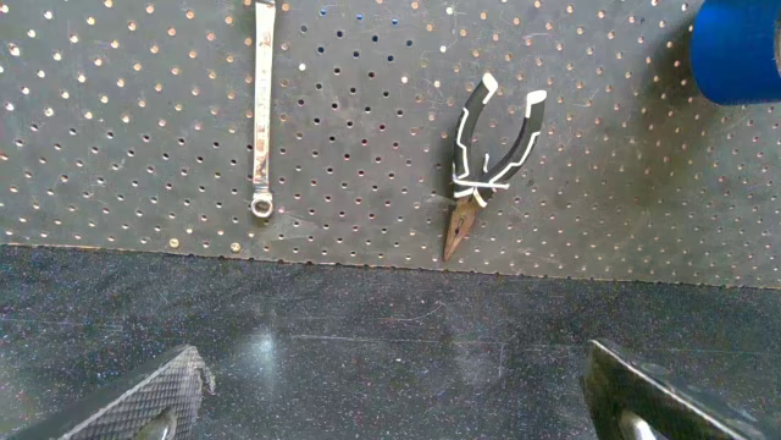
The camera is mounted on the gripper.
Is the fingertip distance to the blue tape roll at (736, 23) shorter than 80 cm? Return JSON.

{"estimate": true}

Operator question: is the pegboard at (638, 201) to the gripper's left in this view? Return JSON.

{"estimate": false}

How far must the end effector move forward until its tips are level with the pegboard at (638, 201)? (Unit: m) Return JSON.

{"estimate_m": 0.280}

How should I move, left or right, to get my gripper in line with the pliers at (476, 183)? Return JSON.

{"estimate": "right"}

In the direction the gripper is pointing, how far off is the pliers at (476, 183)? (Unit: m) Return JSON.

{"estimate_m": 0.218}

